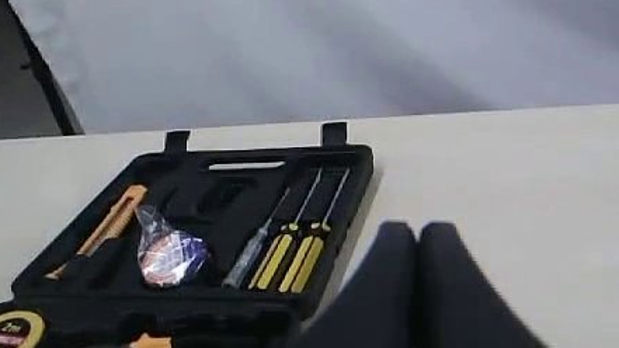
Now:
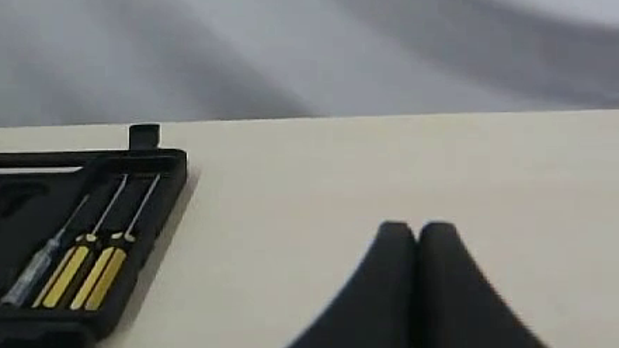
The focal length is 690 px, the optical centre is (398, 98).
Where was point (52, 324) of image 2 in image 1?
[265, 304]
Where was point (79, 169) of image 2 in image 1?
[281, 164]
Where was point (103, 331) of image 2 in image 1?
[306, 312]
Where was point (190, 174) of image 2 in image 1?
[375, 169]
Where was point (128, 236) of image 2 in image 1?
[324, 226]
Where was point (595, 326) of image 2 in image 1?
out of view
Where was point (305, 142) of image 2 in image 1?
[481, 136]
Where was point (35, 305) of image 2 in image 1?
[250, 286]
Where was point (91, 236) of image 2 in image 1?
[294, 225]
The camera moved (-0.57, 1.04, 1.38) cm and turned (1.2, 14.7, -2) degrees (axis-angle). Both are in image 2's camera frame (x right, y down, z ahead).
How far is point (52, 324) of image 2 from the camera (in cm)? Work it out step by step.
Match in image 1: (265, 304)
Lens distortion: small
Without the rotation = (265, 304) rotated by (-1.2, -14.7, 2) degrees = (57, 331)
Shift in y = 331 - 324 = 7 px, too small to triangulate
Estimated depth: about 46.3 cm
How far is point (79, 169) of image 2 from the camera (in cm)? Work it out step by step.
Match in image 1: (281, 164)
Lens distortion: small
Without the rotation = (281, 164) rotated by (-1.2, -14.7, 2) degrees = (83, 177)
Shift in y = 177 - 169 = 8 px, too small to triangulate
Estimated depth: about 66.7 cm
